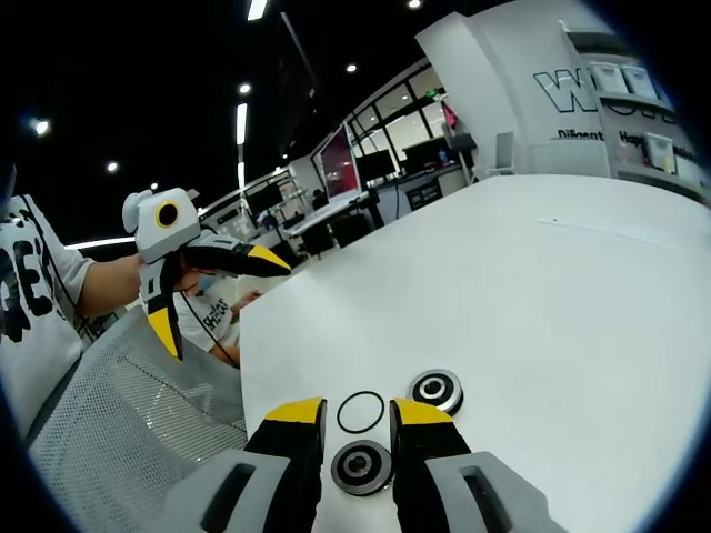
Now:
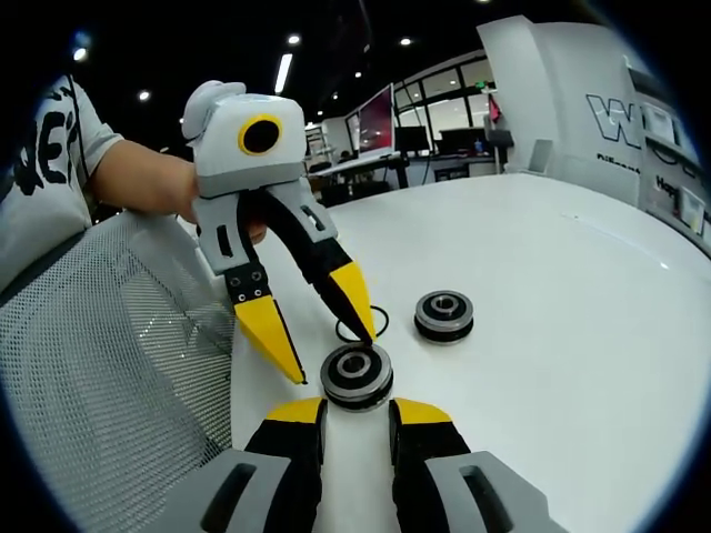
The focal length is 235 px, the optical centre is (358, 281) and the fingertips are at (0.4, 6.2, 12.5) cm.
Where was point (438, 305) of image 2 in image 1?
[426, 392]
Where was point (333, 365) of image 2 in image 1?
[340, 465]
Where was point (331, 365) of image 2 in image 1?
[338, 466]
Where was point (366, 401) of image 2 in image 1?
[373, 491]
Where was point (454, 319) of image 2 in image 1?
[445, 399]
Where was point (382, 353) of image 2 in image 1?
[381, 451]
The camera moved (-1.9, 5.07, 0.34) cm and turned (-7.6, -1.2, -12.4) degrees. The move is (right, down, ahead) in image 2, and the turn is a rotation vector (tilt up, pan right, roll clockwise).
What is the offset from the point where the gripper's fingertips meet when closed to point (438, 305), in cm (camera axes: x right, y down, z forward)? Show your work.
Same point in image 1: (426, 392)
Lens distortion: too large to triangulate
Depth by eye ≈ 16.3 cm
Right of the camera ≈ 5.8 cm
Down from the camera ≈ 1.7 cm
Offset = (right, down, depth) - fingertips = (5.8, 1.7, 16.3) - (0.4, 6.2, 12.5) = (5.4, -4.5, 3.8) cm
Between the fingers? no
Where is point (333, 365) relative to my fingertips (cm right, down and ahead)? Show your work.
Same point in image 1: (340, 465)
Lens distortion: too large to triangulate
Depth by eye ≈ 13.3 cm
Right of the camera ≈ -1.4 cm
Down from the camera ≈ 5.0 cm
Offset = (right, down, depth) - fingertips = (-1.4, 5.0, 13.3) - (0.4, 6.2, 12.5) = (-1.8, -1.2, 0.8) cm
Between the fingers? maybe
